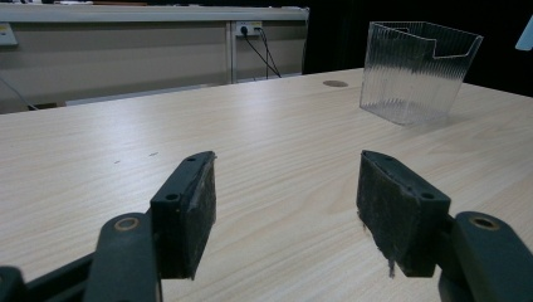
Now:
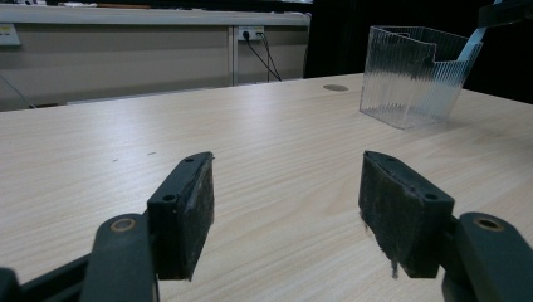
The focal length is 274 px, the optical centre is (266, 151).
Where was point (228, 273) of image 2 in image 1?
[232, 274]
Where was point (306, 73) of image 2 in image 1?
[305, 68]
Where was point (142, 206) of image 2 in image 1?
[145, 207]
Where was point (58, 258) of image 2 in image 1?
[64, 262]
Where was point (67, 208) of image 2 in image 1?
[71, 211]
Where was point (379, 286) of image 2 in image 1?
[381, 284]
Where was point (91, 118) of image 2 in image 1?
[91, 120]
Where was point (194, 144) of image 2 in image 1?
[195, 143]
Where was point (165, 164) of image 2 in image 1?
[167, 165]
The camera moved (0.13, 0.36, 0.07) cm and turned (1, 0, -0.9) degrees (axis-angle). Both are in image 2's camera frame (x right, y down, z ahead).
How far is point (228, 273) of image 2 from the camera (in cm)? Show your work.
Match in image 1: (232, 274)
Lens distortion: small
Corrected for the turn = (232, 274) rotated by (-1, 0, 0.9) degrees = (230, 279)
Disparity in y = 279 - 273 = 6 px, too small to triangulate
Estimated depth ≈ 15.2 cm
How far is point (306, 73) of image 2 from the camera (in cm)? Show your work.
Match in image 1: (305, 68)
Lens distortion: small
Corrected for the turn = (305, 68) rotated by (-1, 0, 0.9) degrees = (306, 74)
Disparity in y = 74 - 73 = 1 px, too small to triangulate
Estimated depth ≈ 156.9 cm
